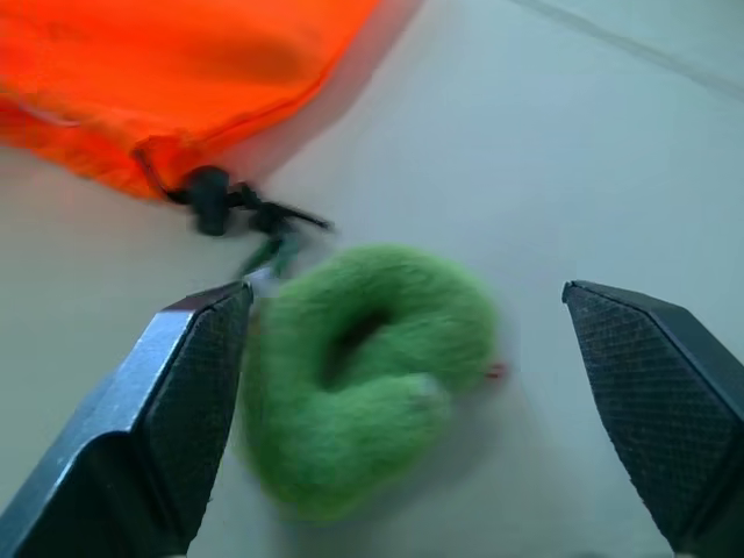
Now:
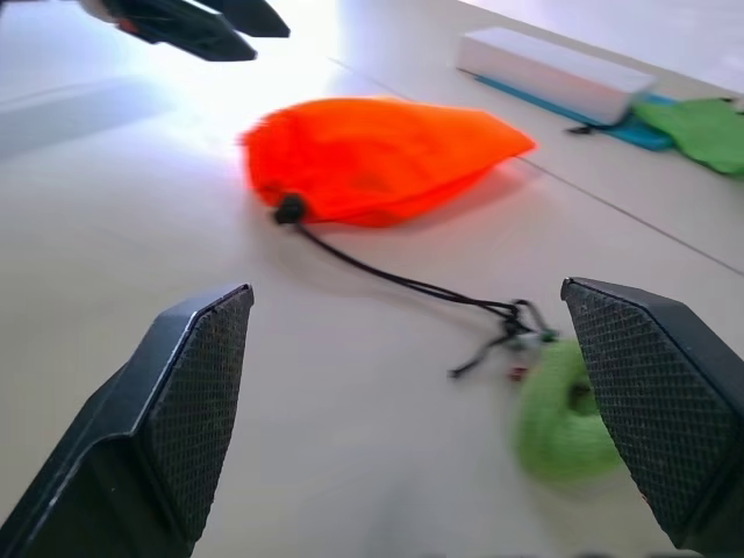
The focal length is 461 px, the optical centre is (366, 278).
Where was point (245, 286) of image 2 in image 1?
on the gripper
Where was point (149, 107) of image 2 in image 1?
out of view
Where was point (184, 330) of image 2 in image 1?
on the gripper
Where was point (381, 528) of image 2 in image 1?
out of view
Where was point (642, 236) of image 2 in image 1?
[603, 58]
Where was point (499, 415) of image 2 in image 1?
hidden
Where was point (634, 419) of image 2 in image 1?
on the gripper
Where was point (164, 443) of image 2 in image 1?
on the gripper
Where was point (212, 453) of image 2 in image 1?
on the gripper
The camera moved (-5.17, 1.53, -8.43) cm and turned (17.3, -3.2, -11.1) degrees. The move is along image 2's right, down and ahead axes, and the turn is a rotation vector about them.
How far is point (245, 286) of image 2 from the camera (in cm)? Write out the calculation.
In image 1: it moves with the camera, so can't triangulate
Depth by eye: about 10.2 cm
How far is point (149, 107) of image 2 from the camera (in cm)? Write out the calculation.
In image 1: out of view, so can't triangulate
Depth by eye: about 36.7 cm
